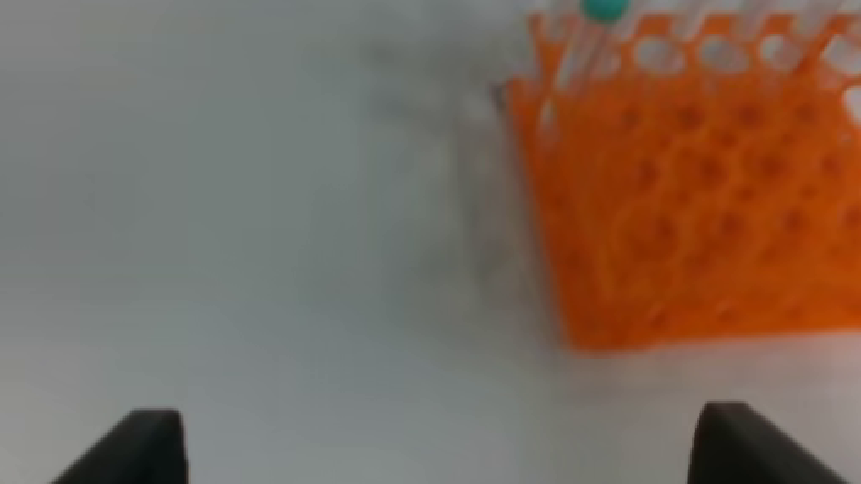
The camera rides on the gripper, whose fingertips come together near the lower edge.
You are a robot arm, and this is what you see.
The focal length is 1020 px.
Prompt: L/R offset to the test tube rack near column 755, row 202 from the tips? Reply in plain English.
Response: Measured sideways from the fingers, the position of the test tube rack near column 755, row 202 is 17.0 centimetres right.

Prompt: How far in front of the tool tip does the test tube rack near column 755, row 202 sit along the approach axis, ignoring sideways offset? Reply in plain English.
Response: Along where the gripper points, the separation between its tips and the test tube rack near column 755, row 202 is 37.8 centimetres.

